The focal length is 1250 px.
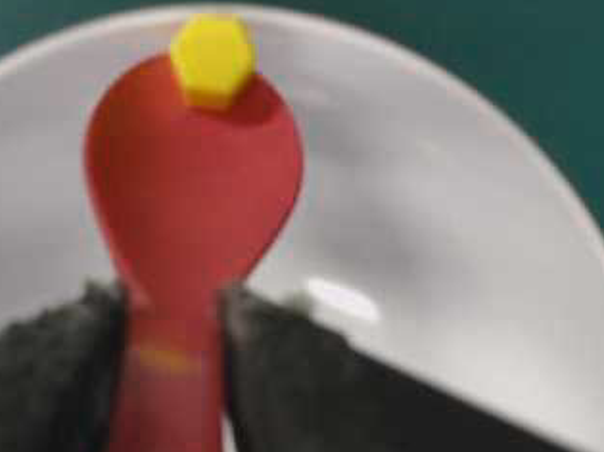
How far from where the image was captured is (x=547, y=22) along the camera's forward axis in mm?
316

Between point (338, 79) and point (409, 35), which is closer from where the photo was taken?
point (338, 79)

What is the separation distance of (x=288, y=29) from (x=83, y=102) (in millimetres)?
42

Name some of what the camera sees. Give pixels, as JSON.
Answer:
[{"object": "spoon", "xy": [186, 213]}, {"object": "yellow hexagonal prism block", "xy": [215, 58]}]

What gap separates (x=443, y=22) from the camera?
31.3 centimetres

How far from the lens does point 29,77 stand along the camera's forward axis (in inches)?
9.03

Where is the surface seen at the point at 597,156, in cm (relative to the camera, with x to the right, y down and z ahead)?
(7.1, -1.7, 30.9)

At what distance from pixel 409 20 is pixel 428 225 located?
7.2 centimetres

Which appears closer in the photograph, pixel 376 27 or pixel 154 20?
pixel 154 20

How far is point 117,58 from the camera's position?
234mm

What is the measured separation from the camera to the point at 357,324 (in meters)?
0.274

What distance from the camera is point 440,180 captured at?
252mm

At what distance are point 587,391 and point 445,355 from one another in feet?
0.120

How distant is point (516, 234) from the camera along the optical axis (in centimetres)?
24.5

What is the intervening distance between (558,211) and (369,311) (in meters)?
0.056

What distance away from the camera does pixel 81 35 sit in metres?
0.226

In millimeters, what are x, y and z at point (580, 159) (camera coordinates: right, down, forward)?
(67, -16, 308)
